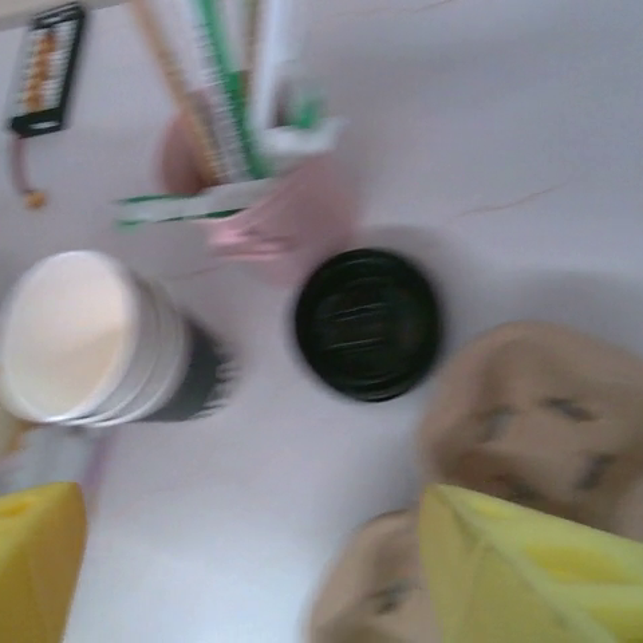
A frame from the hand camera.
> To end up at the loose black lid, should the brown pulp cup carrier be nudged left or right?
Left.
> The loose black lid stays put; if you carried the lidless white paper cup there, would you move it right or left across the image?
Right.
> Is the loose black lid too wide for fingers limited to a 4.5 cm opening? Return a boolean.
True
